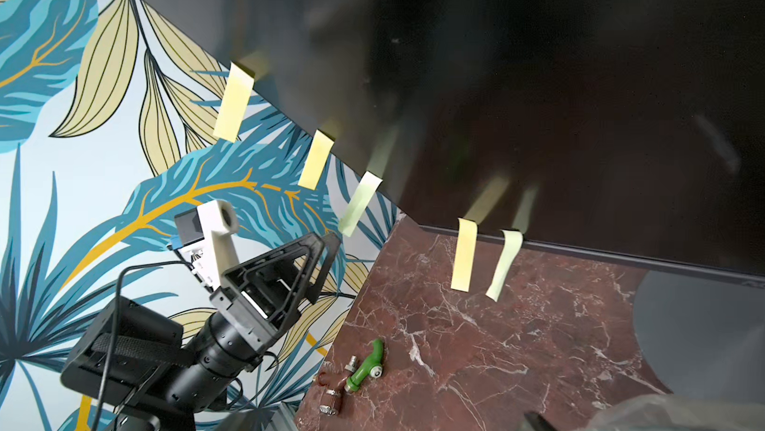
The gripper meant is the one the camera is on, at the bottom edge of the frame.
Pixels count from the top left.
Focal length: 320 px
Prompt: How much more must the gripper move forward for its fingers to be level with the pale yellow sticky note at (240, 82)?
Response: Approx. 235 mm.

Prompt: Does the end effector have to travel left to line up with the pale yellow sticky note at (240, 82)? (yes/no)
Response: Yes

